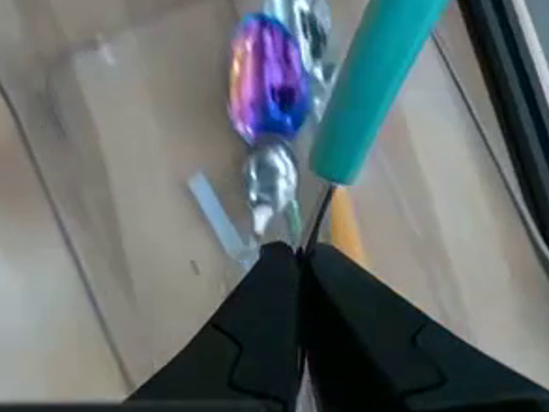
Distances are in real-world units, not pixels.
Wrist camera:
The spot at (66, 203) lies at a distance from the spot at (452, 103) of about twenty-one centimetres.
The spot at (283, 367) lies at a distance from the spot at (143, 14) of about twenty-eight centimetres.
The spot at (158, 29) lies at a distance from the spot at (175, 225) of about ten centimetres.
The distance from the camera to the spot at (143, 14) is thirty-one centimetres.
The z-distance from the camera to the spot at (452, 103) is thirty-four centimetres.
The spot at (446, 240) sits thirty-three centimetres from the camera.
